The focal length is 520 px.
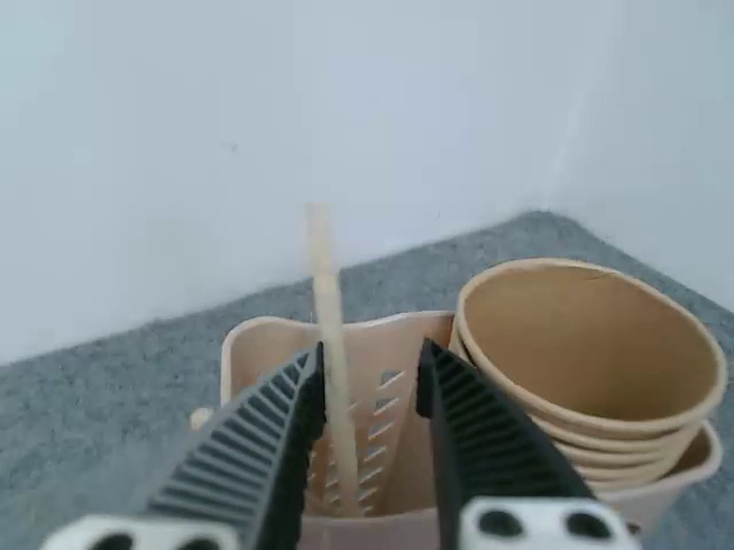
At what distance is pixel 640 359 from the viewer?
172 millimetres

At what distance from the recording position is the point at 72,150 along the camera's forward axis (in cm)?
30.0

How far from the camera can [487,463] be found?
0.286ft

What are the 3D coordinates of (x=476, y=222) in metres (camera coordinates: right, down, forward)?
(0.121, -0.058, 0.564)

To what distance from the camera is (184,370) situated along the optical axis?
1.211 feet

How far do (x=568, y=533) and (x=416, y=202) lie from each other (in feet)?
1.41

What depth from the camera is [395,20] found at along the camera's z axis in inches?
14.88

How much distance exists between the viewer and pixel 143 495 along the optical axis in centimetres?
8.1

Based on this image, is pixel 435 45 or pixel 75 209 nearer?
pixel 75 209

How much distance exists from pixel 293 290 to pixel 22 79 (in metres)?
0.24

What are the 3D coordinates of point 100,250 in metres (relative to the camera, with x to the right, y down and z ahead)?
(-0.172, -0.017, 0.338)

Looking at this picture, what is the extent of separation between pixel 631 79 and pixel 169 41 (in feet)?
1.42

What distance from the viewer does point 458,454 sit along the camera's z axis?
0.295 feet

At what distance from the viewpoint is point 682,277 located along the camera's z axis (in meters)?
0.52

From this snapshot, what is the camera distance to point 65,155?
0.30 meters

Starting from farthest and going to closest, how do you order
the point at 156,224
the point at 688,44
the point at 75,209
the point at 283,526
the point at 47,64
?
the point at 688,44 > the point at 156,224 > the point at 75,209 > the point at 47,64 > the point at 283,526

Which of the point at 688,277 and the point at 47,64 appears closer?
the point at 47,64

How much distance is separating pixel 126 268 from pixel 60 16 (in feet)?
0.52

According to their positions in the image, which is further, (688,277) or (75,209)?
(688,277)

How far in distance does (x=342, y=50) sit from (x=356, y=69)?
0.02 metres

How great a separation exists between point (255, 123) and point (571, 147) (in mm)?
374

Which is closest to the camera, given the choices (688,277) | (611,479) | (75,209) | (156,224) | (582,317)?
(611,479)

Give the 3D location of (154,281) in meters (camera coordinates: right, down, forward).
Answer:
(-0.152, 0.004, 0.373)
